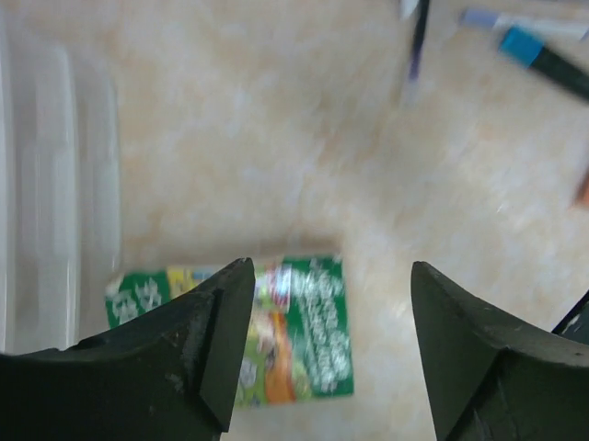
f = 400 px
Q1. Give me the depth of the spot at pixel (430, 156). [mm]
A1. approx. 365 mm

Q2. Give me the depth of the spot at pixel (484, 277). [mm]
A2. approx. 359 mm

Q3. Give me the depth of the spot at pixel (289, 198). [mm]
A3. approx. 372 mm

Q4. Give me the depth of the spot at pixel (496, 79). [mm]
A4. approx. 363 mm

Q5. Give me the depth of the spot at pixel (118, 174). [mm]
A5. approx. 380 mm

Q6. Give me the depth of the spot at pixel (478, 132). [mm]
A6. approx. 363 mm

